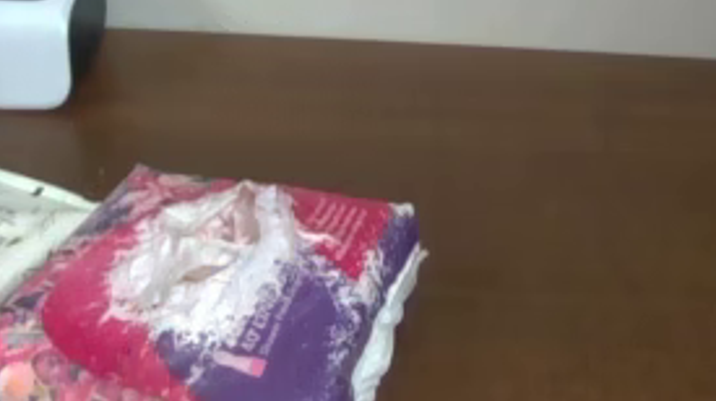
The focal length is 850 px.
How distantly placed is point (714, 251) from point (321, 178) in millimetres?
206

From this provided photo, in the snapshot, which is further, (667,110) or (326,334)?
(667,110)

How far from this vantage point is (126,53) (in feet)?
1.958

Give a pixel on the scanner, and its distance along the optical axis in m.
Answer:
(14, 6), 0.497 m

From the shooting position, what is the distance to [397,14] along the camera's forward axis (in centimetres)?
61.8

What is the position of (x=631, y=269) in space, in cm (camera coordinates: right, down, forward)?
(13.0, 3.2, 40.4)

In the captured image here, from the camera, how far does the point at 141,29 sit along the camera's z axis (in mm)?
635

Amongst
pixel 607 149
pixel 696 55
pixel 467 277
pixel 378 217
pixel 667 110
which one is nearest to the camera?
pixel 378 217

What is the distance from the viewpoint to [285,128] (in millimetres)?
511

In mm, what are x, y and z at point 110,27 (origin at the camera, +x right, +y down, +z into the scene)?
(-188, -132, 637)

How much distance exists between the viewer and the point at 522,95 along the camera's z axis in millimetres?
559

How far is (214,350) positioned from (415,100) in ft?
1.023

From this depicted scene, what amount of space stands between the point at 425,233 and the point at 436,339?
78 millimetres

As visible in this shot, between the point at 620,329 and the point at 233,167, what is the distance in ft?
0.731

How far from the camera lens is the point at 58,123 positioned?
510 millimetres

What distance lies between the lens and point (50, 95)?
1.688 feet

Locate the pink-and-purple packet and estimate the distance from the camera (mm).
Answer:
(196, 339), 269 mm

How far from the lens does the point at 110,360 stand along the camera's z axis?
0.269 m

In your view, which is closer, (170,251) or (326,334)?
(326,334)
